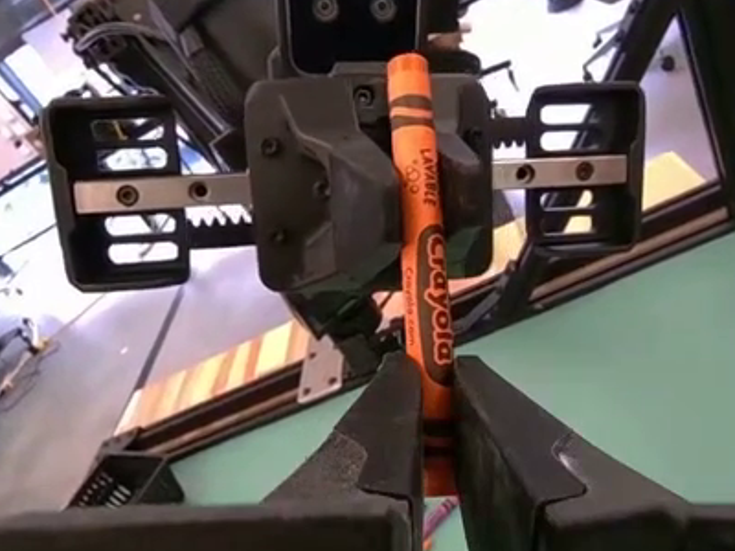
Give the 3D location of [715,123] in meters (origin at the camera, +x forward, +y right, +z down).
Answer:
(0.420, 0.250, -0.109)

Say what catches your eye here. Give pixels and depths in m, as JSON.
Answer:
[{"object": "orange crayon", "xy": [419, 296], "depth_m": 0.101}]

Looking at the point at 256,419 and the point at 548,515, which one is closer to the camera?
the point at 548,515

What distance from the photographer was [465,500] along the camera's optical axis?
86 mm

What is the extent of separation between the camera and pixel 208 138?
1.647 ft

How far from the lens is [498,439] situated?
71 millimetres

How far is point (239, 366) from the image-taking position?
2.480 ft

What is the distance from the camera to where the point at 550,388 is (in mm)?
463

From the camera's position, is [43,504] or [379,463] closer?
[379,463]

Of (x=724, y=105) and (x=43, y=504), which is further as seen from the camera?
(x=43, y=504)

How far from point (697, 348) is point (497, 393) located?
399 millimetres

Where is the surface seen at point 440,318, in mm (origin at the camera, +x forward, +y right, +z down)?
(100, 12, 7)

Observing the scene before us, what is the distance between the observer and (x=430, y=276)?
0.102 m

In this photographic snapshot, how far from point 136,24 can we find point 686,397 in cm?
46.1

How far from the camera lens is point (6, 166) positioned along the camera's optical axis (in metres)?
3.756

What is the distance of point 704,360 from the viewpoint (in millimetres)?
407

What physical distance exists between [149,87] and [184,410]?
0.395 m

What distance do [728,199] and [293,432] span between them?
450 mm
